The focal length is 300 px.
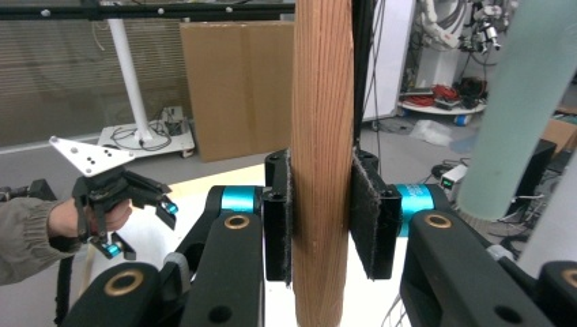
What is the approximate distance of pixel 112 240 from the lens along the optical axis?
37.5 centimetres

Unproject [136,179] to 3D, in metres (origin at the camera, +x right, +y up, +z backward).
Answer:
(-0.221, -0.024, -0.428)

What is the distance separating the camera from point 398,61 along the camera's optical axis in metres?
2.351

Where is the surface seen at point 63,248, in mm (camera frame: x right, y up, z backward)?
(-347, -132, -452)

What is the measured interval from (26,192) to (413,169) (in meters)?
2.297

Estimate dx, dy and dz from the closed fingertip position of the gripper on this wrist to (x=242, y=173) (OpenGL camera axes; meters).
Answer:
(-0.127, -0.022, -0.653)

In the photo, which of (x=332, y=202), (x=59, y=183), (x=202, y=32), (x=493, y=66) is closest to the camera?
(x=332, y=202)

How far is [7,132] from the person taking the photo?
218.2cm

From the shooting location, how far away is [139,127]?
7.087 ft

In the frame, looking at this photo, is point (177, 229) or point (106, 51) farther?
point (106, 51)

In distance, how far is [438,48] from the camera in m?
2.611

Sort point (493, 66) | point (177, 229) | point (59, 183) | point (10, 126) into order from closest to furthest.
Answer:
point (177, 229) < point (59, 183) < point (10, 126) < point (493, 66)

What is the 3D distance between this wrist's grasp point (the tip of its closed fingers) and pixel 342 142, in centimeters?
2.9

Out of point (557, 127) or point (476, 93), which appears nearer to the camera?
point (557, 127)

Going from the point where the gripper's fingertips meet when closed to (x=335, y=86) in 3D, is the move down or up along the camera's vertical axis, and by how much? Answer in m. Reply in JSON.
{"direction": "up", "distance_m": 0.028}

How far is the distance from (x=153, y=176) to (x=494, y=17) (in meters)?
3.020

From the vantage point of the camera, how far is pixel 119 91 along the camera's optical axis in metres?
2.355

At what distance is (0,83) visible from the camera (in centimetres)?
204.1

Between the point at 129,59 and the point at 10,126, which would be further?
the point at 10,126

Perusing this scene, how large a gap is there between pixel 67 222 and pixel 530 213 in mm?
1816

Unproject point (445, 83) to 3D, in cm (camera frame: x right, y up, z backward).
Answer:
(153.6, 77.3, -288.3)

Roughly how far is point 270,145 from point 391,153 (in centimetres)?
91.9

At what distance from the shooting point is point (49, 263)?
0.452 m

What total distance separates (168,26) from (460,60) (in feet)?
9.186

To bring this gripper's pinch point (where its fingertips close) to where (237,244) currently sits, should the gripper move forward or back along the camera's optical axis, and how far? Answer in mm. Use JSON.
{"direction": "back", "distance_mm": 52}

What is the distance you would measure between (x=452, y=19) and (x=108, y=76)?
282.9 cm

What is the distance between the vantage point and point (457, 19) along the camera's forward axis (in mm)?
2472
